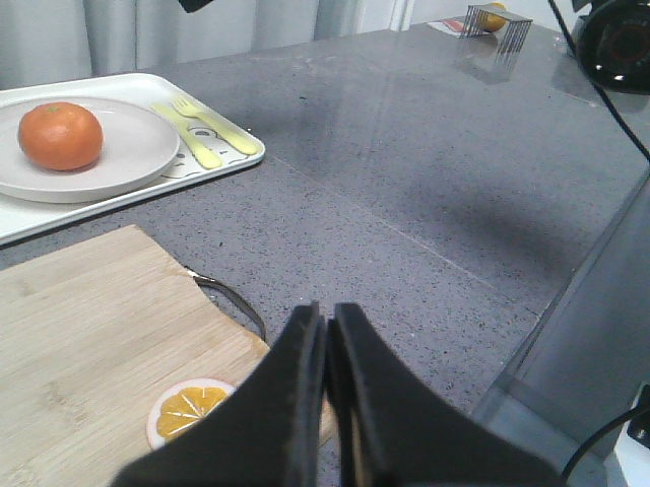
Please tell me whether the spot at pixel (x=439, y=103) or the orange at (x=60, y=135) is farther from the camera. The spot at pixel (x=439, y=103)
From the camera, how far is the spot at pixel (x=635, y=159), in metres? 0.764 metres
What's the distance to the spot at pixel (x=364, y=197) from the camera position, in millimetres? 550 millimetres
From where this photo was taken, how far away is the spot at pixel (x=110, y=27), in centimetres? 69.0 centimetres
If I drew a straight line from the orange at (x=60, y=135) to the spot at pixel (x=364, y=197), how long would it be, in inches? 11.9 inches
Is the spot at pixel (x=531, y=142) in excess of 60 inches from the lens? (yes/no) No
